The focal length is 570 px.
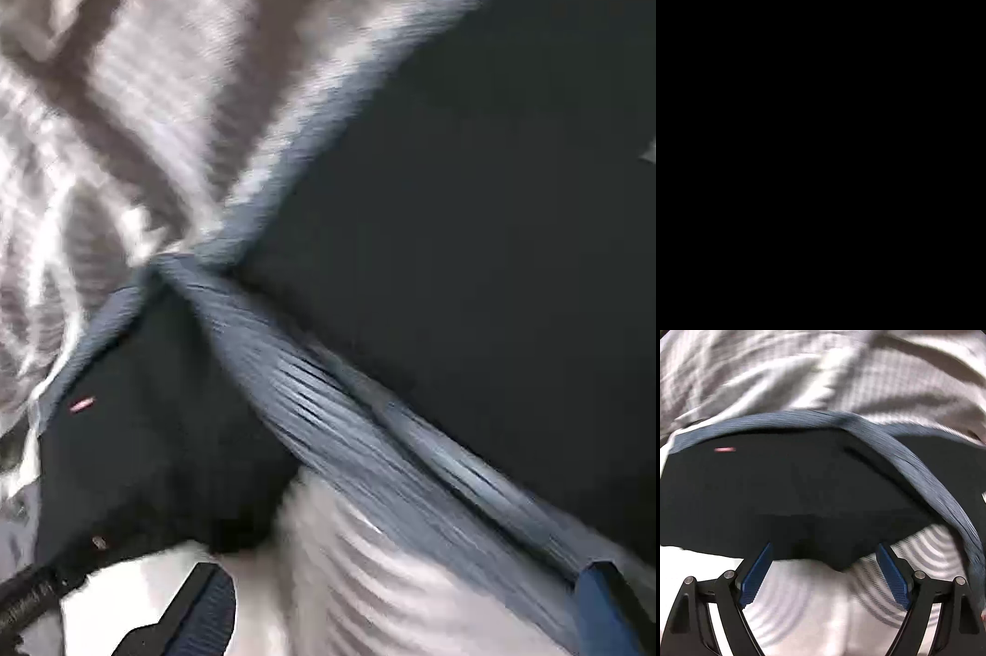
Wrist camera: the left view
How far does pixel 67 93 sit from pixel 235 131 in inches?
4.20

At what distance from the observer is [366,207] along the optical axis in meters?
0.269

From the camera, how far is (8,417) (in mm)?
595

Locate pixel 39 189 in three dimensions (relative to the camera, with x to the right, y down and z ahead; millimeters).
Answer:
(-209, -107, 370)

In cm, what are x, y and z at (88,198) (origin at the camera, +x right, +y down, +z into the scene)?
(-16.6, -9.4, 36.9)

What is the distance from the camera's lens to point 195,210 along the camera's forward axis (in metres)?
0.382

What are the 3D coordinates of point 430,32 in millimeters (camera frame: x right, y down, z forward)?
(45, -149, 257)

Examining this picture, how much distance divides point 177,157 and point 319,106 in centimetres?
9.8

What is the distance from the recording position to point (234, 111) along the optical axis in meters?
0.318

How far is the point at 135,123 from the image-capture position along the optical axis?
1.036ft

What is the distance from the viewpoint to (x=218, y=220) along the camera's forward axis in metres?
0.390

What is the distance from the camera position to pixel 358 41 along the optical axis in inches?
11.03

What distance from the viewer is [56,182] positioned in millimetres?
360

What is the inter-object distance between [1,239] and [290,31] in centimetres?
27.7

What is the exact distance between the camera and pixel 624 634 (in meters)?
0.075
